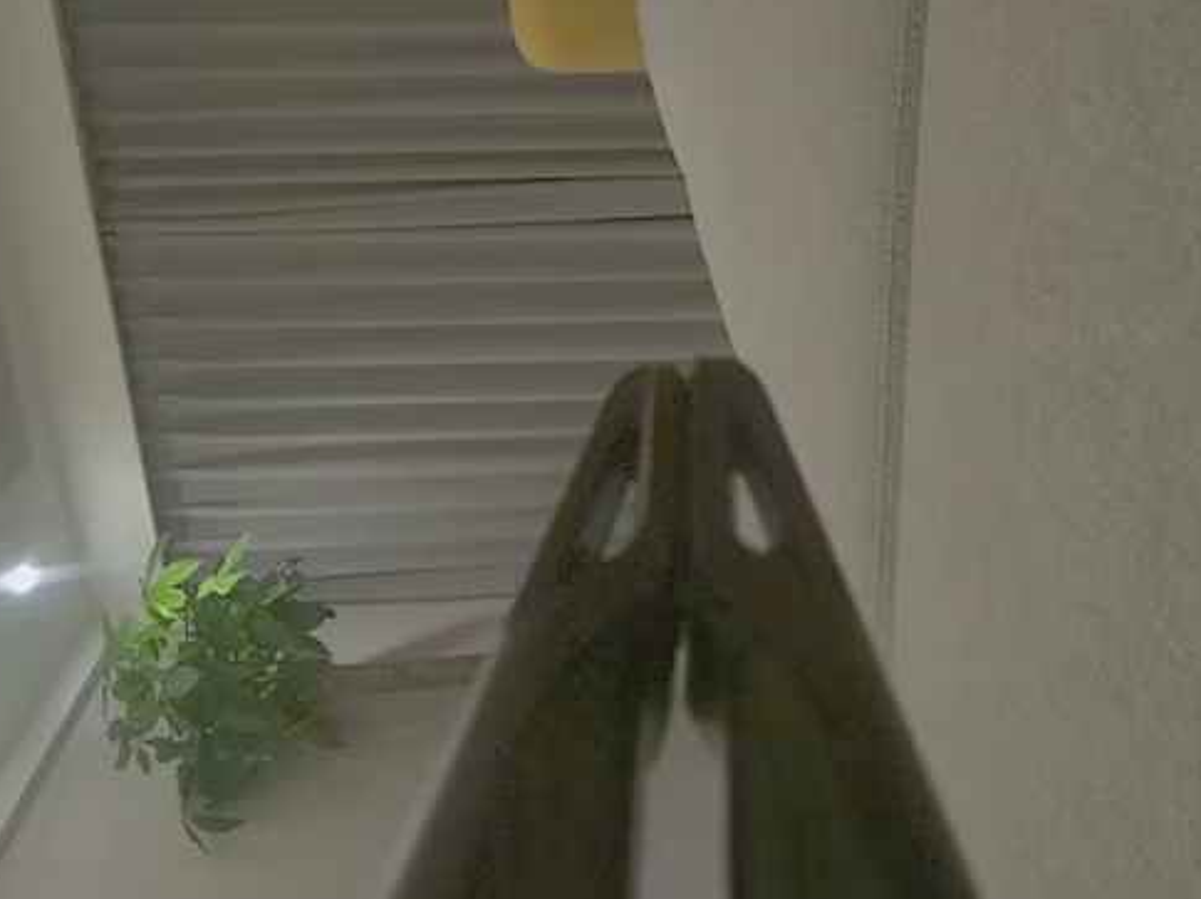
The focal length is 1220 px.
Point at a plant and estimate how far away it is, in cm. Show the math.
Location: (216, 655)
Opposite edges: (118, 751), (309, 601)
Size in pixels = sqrt((309 - 118)**2 + (751 - 601)**2) = 243 px
Actual size ~ 70.4 cm
Distance from the camera = focal length * actual size / size in pixels = 1220 * 70.4 / 243 = 353.4 cm
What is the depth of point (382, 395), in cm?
425.9
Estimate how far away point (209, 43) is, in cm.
381.3
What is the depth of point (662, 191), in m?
3.998
